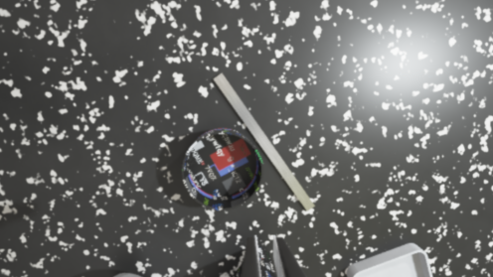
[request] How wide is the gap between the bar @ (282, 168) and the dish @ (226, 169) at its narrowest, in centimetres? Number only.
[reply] 0.6
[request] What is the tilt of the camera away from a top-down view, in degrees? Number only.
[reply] 11
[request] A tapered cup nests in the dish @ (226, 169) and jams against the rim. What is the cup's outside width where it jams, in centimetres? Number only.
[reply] 7.0
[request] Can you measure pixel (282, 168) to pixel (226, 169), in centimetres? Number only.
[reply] 5.7
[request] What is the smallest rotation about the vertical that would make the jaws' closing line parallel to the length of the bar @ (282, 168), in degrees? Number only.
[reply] 55
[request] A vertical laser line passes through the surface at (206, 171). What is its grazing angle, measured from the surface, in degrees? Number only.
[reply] 90
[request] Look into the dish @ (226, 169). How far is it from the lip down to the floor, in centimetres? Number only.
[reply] 2.8
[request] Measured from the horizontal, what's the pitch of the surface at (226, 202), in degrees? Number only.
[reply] 88
